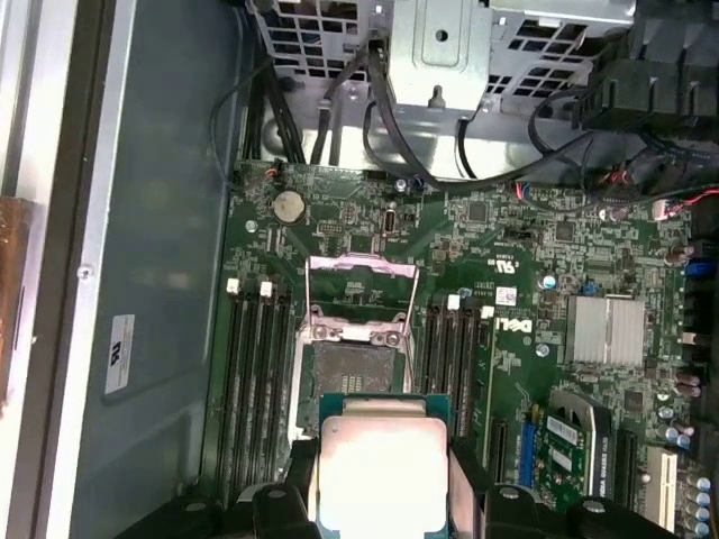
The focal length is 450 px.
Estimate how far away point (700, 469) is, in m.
0.275
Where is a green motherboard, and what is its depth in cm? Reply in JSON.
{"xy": [508, 283], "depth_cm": 28.9}
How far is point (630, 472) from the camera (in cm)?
27.4
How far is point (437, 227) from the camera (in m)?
0.291
